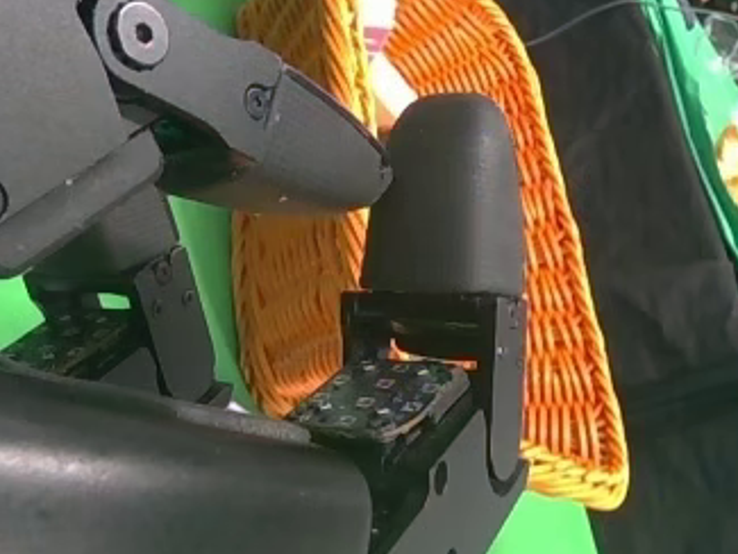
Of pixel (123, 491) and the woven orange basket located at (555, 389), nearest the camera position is pixel (123, 491).
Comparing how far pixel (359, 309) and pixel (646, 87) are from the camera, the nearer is pixel (359, 309).
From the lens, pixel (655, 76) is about 95.0 cm away.
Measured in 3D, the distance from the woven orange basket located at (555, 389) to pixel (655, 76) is 64.8 cm.
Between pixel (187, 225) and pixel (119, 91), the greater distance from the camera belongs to pixel (187, 225).
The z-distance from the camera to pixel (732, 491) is 76.4 cm.
